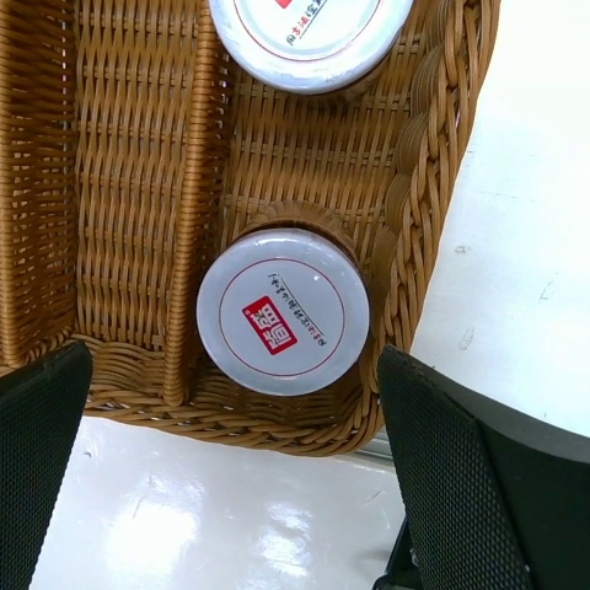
Q1. Any idea how wide the jar is? Measure in inches. Leave out the unit.
A1. 2.4

Q2. How far is the jar from where the picture was taken? Measure in inches. Leave out the unit.
A2. 6.7

